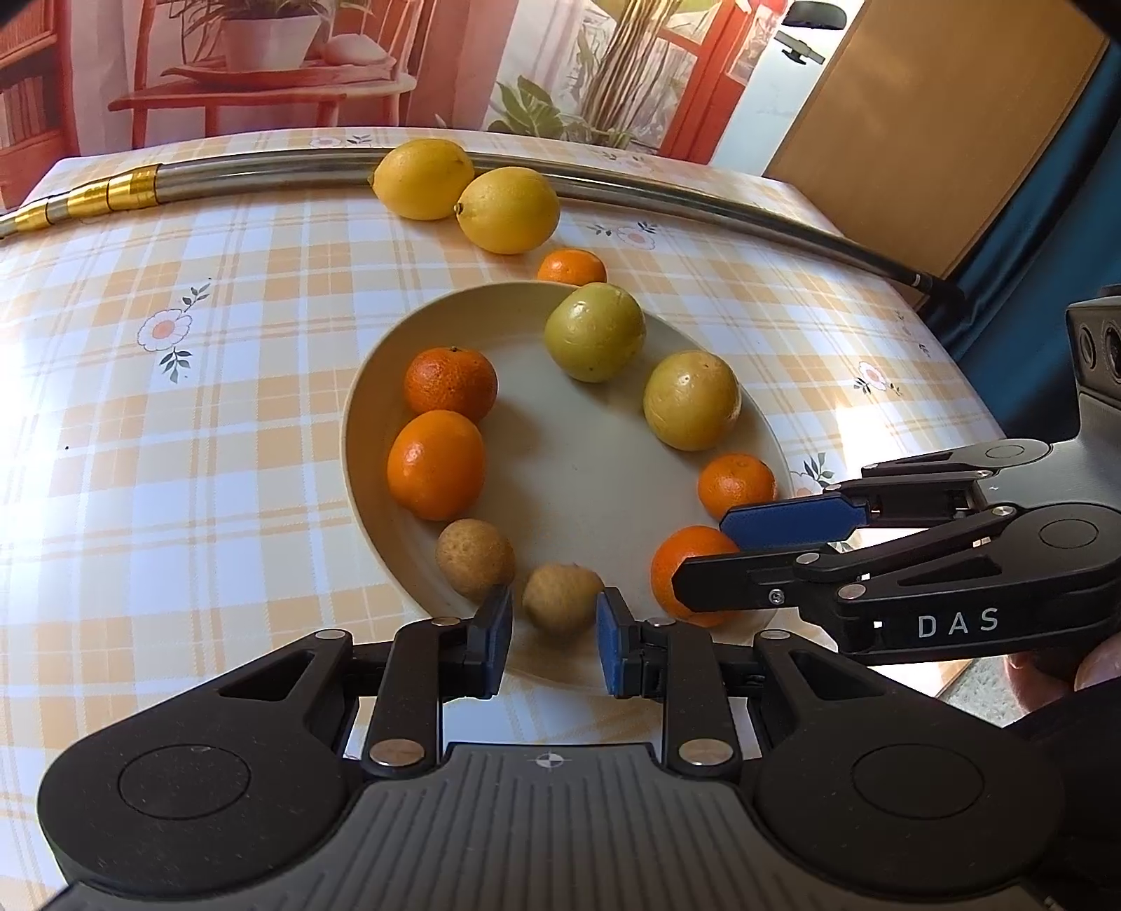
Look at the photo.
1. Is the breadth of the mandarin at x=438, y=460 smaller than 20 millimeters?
no
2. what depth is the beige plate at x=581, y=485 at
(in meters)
0.224
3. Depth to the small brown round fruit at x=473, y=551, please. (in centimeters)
17.0
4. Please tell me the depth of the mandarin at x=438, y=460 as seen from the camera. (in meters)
0.175
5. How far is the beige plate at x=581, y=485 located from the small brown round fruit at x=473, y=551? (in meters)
0.070
